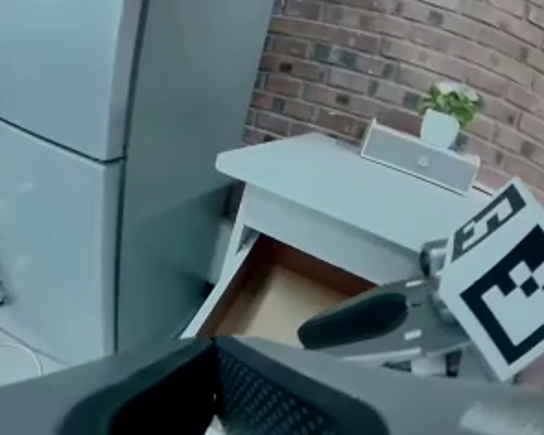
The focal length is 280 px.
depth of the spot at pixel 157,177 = 469 millimeters
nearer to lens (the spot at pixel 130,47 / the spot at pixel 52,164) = the spot at pixel 130,47
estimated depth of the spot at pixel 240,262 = 381 millimeters
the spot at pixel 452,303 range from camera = 134 millimeters
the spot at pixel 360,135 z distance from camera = 772 millimeters
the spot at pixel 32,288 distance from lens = 526 millimeters
